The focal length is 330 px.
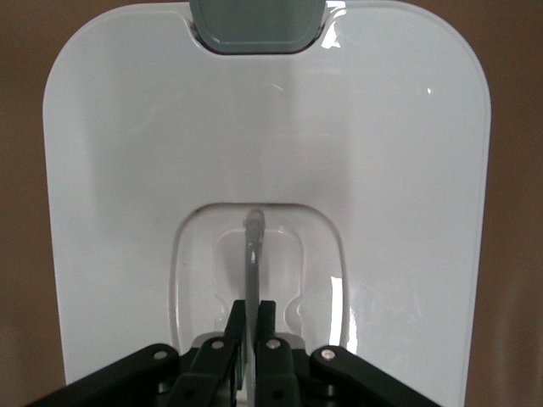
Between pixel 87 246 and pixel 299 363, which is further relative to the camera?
pixel 87 246

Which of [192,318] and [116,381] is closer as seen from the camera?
[116,381]

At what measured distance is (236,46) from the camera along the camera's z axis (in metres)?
0.150

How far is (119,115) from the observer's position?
0.158 m

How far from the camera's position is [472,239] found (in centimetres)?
15.9

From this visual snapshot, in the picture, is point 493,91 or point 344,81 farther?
point 493,91

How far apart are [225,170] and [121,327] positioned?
102mm

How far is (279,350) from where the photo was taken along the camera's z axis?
4.50 inches

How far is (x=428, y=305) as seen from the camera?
165mm

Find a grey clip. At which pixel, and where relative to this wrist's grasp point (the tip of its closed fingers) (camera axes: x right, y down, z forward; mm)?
(254,25), offset (2, -145, -16)

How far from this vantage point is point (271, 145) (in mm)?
157

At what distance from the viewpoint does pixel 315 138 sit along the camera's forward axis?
0.156 m

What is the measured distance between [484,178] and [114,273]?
191 millimetres

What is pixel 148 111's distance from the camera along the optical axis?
0.157 metres

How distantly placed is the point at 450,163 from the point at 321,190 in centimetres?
6.3

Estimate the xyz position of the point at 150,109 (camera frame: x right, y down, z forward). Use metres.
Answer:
(-0.059, -0.047, 0.157)

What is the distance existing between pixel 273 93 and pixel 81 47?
0.095 meters

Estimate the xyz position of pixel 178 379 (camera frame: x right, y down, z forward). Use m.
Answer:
(-0.027, 0.049, 0.093)

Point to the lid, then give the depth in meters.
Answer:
(127, 170), 0.163 meters
